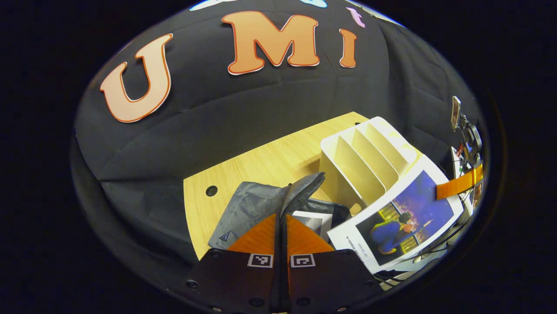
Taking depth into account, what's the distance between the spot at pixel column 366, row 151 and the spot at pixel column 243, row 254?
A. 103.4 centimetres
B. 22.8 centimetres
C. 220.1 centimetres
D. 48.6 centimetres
D
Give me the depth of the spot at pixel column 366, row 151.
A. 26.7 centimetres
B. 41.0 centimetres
B
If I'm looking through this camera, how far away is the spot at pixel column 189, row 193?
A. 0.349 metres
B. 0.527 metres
B
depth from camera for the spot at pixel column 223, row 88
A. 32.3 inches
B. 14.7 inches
B
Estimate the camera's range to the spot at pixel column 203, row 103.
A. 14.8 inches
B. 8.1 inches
A
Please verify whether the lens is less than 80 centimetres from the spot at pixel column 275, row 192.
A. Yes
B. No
A
